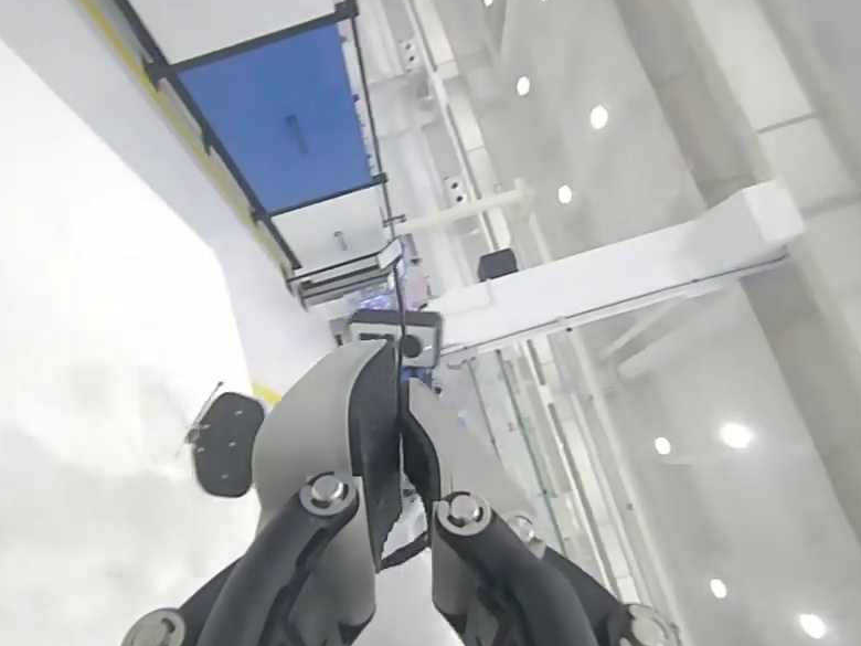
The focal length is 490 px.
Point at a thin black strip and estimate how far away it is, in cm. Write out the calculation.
Pixel: (343, 9)
Edges: (177, 72), (357, 6)
Span in the image = sqrt((357 - 177)^2 + (72 - 6)^2) = 192 px
Real span: about 76.9 cm
Depth = focal length * real span / span in the image = 490 * 76.9 / 192 = 196.3 cm
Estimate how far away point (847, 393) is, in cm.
279.6
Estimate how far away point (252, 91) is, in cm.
213.9
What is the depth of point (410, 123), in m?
4.439
